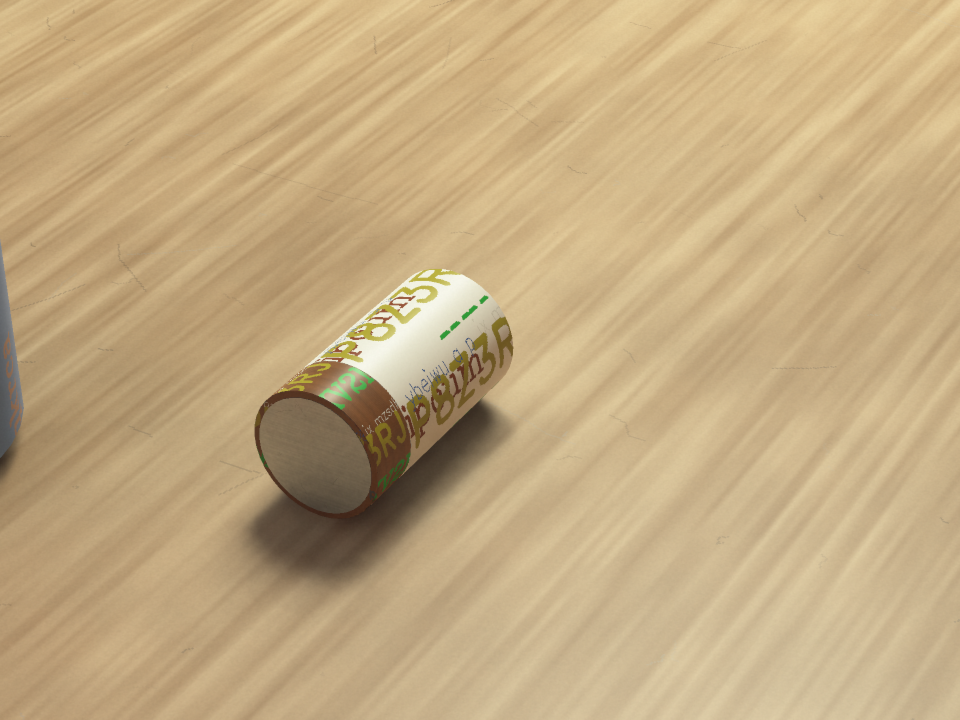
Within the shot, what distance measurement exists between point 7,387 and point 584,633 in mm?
148

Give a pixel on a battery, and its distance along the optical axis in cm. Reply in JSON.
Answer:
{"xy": [383, 393], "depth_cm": 54.7}

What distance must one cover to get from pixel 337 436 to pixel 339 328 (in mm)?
88

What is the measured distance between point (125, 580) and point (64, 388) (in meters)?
0.081

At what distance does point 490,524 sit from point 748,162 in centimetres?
18.6

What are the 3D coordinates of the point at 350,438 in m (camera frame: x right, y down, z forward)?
(-0.028, 0.017, 0.541)

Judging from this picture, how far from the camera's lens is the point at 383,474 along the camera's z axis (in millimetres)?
545

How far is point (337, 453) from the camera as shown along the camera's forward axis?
0.545 metres

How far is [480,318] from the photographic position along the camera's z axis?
577mm

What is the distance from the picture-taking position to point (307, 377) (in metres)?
0.548

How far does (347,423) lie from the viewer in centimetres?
53.9

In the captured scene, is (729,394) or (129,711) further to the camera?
(729,394)

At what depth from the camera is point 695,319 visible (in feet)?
2.058

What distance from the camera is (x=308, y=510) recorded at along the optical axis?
55.9 centimetres

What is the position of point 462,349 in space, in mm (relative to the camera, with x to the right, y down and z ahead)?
(-4, -2, 569)

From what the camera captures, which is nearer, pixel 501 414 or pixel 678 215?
pixel 501 414

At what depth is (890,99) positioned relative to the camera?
0.730 metres

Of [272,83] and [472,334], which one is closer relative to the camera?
[472,334]
